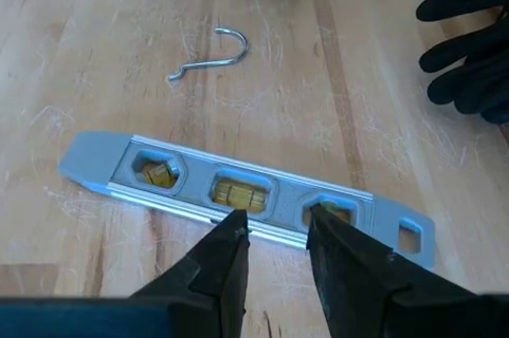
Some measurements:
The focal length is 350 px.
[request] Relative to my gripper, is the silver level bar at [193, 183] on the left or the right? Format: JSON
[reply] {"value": "left"}
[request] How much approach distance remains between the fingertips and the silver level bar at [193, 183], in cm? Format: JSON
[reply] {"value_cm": 9.4}
